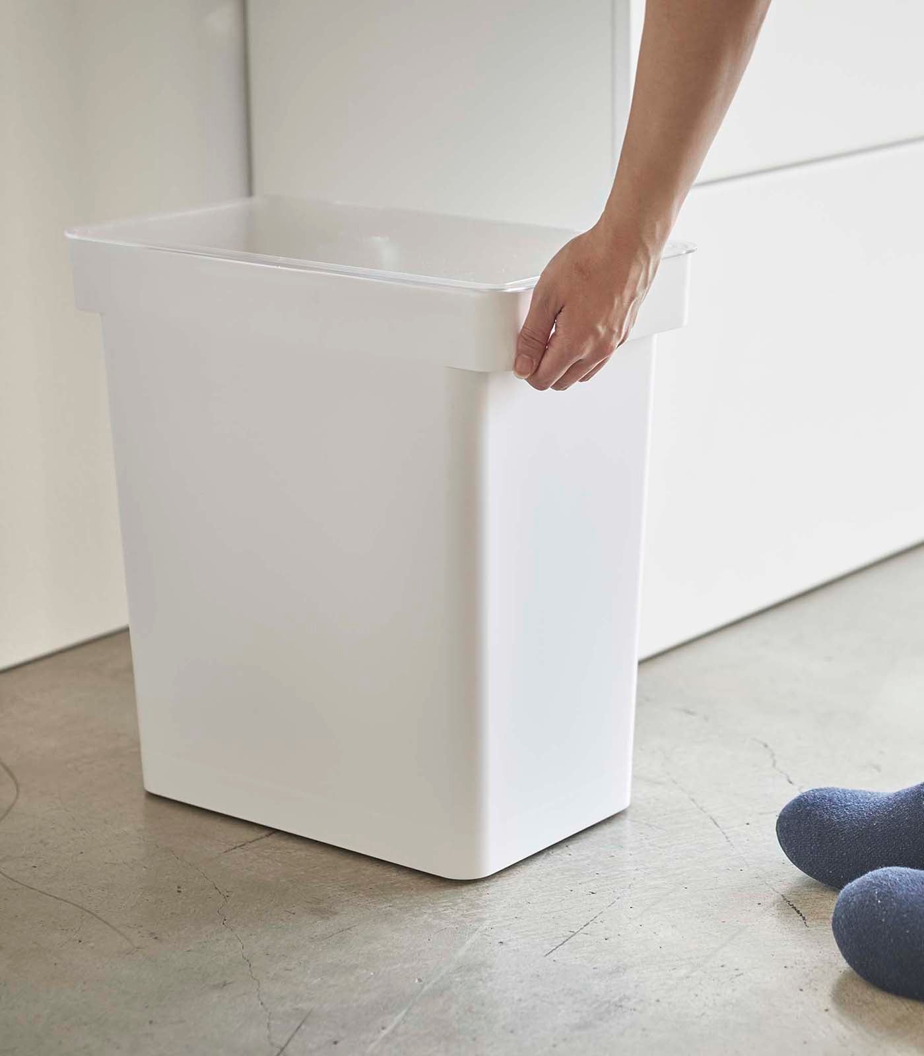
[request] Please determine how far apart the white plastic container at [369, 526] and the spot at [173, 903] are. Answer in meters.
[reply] 0.28 m
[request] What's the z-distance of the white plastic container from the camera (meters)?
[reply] 1.50 m
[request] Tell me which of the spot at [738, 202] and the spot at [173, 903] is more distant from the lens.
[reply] the spot at [738, 202]
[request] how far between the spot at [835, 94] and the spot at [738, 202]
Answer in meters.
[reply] 0.15 m
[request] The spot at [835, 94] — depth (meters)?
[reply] 1.92 m
